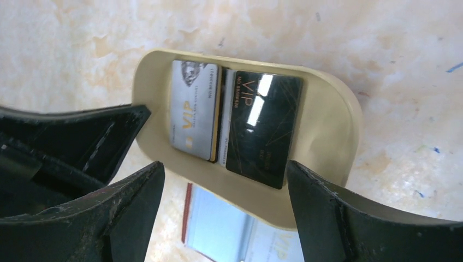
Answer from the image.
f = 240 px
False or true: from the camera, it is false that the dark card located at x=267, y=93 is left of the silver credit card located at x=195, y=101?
True.
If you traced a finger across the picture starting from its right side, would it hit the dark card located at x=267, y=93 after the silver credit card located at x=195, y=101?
No.
